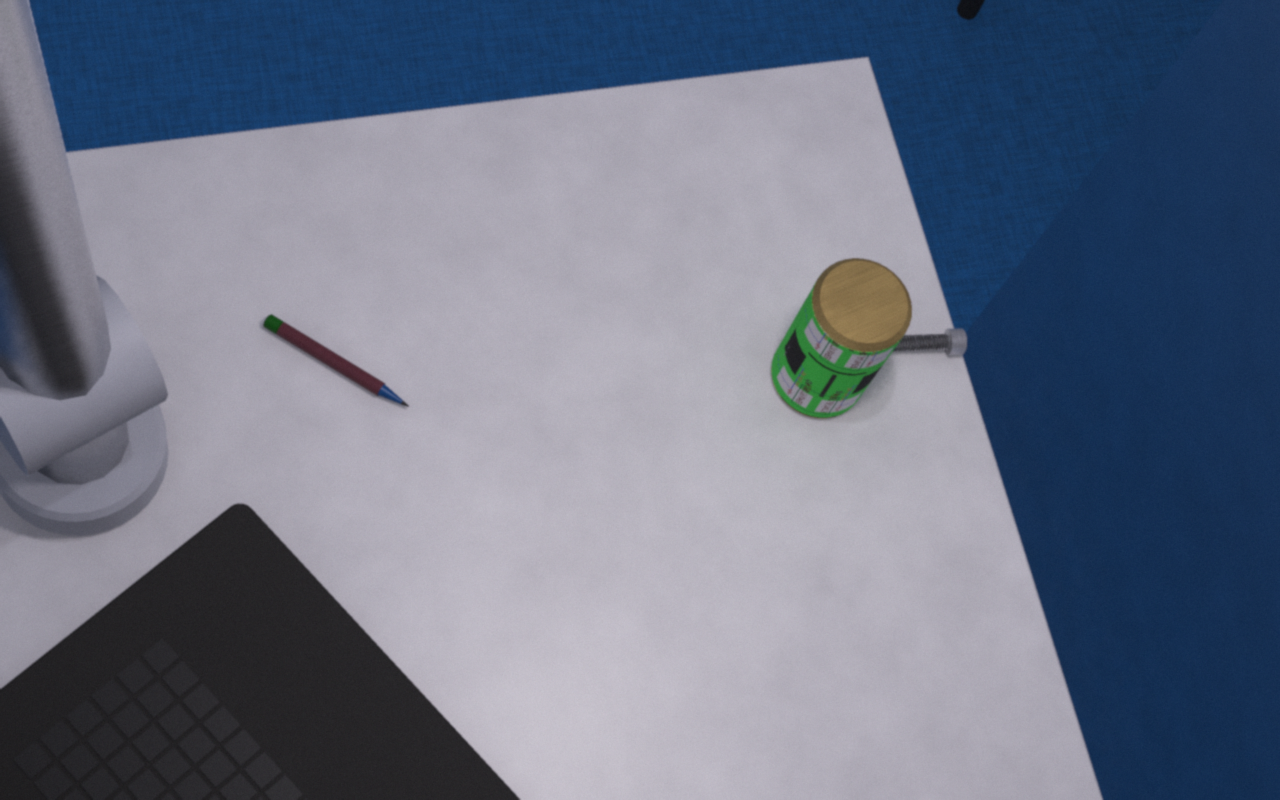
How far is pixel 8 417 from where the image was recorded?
1102 mm

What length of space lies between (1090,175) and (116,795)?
1059 millimetres

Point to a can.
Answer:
(841, 337)

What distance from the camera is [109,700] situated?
3.956ft

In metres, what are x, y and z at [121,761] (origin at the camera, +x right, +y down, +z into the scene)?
(-0.309, 0.216, 1.193)

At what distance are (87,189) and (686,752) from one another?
21.57 inches

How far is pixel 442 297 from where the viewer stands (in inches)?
53.54

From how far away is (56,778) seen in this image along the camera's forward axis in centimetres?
118.3

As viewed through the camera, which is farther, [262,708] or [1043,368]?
[1043,368]

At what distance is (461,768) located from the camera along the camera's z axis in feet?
4.027

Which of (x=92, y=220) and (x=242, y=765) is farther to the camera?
(x=92, y=220)

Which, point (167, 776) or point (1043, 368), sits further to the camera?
point (1043, 368)

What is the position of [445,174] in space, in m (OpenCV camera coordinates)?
(-0.136, -0.157, 1.396)

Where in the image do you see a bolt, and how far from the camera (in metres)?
(935,342), 1.397 metres

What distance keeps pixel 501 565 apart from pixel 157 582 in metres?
0.217

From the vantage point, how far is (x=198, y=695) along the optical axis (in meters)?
1.216

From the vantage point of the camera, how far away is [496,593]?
128.7 cm

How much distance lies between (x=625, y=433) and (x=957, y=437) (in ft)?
0.767

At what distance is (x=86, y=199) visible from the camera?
4.405 ft
